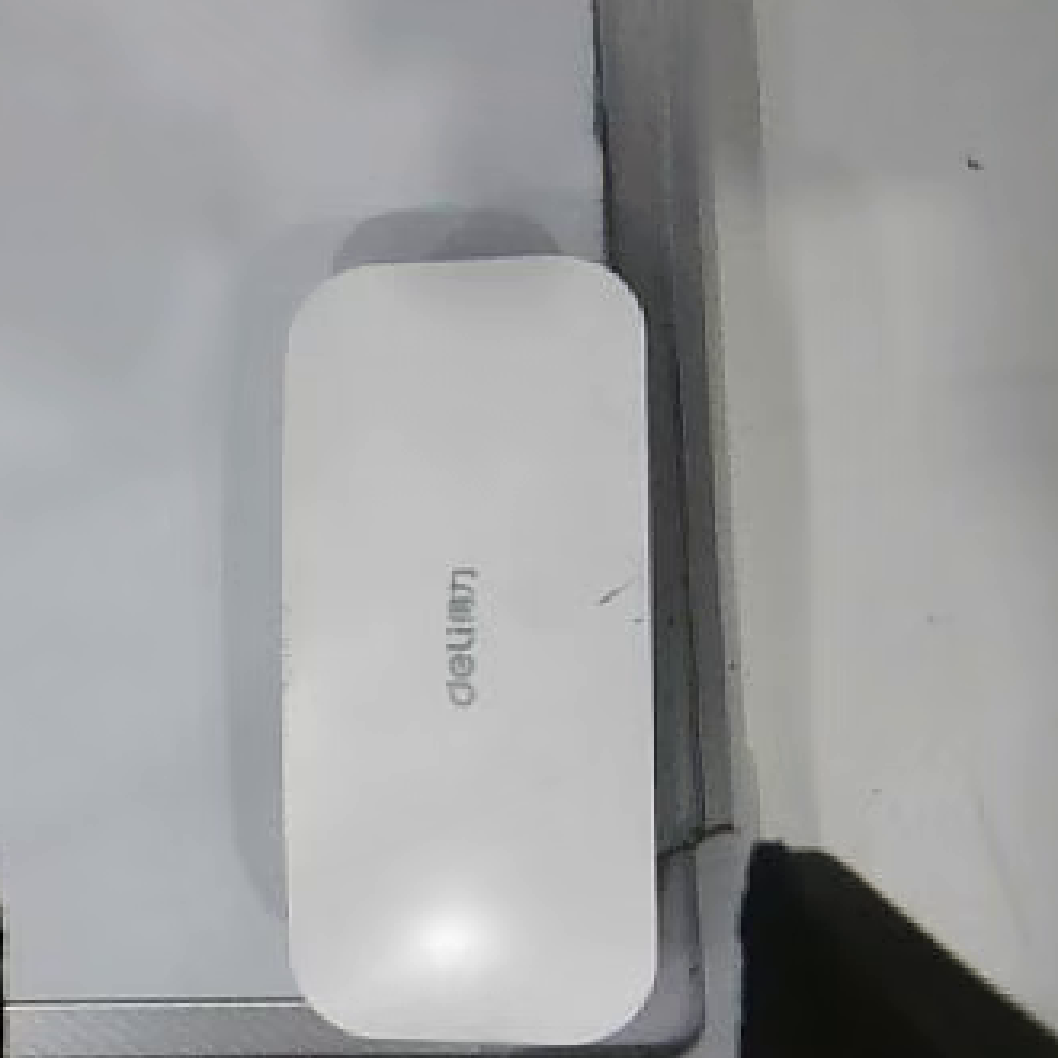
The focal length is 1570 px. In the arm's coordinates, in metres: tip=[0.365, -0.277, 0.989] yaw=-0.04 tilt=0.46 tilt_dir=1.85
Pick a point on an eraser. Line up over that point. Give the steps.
Eraser: pixel (466, 738)
Where the gripper would land: (478, 784)
Error right in the picture ≈ -0.001 m
Error up in the picture ≈ 0.007 m
Picture right, in the arm's axes = (cos(yaw), sin(yaw)) = (cos(-0.04), sin(-0.04)) = (0.999, -0.040)
Picture up, in the arm's axes = (-sin(yaw), cos(yaw)) = (0.040, 0.999)
Move = error right × picture right + error up × picture up = -0.001 × (0.999, -0.040) + 0.007 × (0.040, 0.999) = (-0.001, 0.007) m
New position = tip + move = (0.365, -0.277) + (-0.001, 0.007) = (0.364, -0.270) m
Distance to move = √((-0.001)² + 0.007²) = 0.007 m
Already lined up (within 0.02 m)? 0.007 < 0.02, so yes
